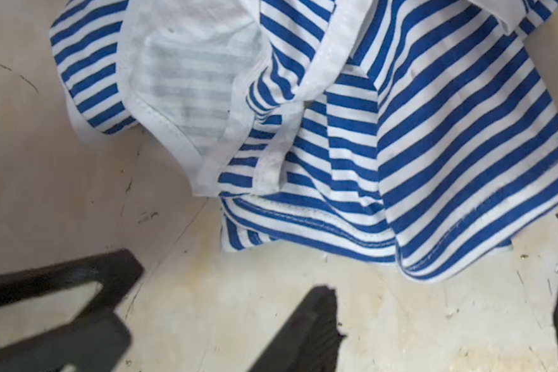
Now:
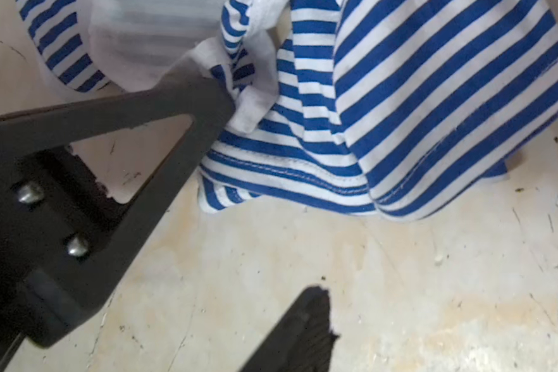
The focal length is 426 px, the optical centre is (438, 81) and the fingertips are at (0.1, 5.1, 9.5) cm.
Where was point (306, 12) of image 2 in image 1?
[343, 89]
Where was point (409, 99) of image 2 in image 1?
[441, 184]
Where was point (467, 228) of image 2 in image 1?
[476, 287]
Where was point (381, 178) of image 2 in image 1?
[413, 251]
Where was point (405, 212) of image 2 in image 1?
[427, 277]
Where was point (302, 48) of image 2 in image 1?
[337, 119]
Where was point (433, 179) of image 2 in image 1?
[454, 250]
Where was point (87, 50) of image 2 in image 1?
[122, 99]
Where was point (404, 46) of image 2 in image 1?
[441, 141]
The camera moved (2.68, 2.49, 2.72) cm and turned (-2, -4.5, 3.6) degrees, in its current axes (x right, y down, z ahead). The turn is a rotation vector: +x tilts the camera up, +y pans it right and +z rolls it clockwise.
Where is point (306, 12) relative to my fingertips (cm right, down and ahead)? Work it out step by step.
In image 1: (343, 89)
Lens distortion: small
Without the rotation = (343, 89) rotated by (2, 4.5, -3.6) degrees = (378, 79)
Parallax in x = 378 - 306 = 72 px
Pixels from centre = 378 - 438 = -60 px
Depth = (focal length × move right - pixels from centre × move ahead) / parallax = (426 × 2.68 - (-60) × 2.72) / 72 = (1141.68 - (-163.2)) / 72 = 1304.88 / 72 = 18.1 cm
Right of the camera ≈ -5.6 cm
Down from the camera ≈ -2.7 cm
From the fingertips = (right, down, depth) - fingertips = (-5.6, -2.7, 18.1) - (0.1, 5.1, 9.5) = (-5.7, -7.8, 8.6) cm
Is that point where the fingertips would close? no
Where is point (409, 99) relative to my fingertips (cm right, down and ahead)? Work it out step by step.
In image 1: (441, 184)
Lens distortion: small
Without the rotation = (441, 184) rotated by (2, 4.5, -3.6) degrees = (480, 167)
Parallax in x = 480 - 409 = 71 px
Pixels from centre = 480 - 438 = 42 px
Depth = (focal length × move right - pixels from centre × move ahead) / parallax = (426 × 2.68 - 42 × 2.72) / 71 = (1141.68 - 114.24) / 71 = 1027.44 / 71 = 14.5 cm
Right of the camera = (x - centre x) × depth / focal length = (409 - 438) × 14.5 / 426 = -1.0 cm
Down from the camera = (y - centre y) × depth / focal length = (99 - 81) × 14.5 / 426 = 0.6 cm
From the fingertips = (right, down, depth) - fingertips = (-1.0, 0.6, 14.5) - (0.1, 5.1, 9.5) = (-1.1, -4.5, 5.0) cm
Is that point where the fingertips would close? no
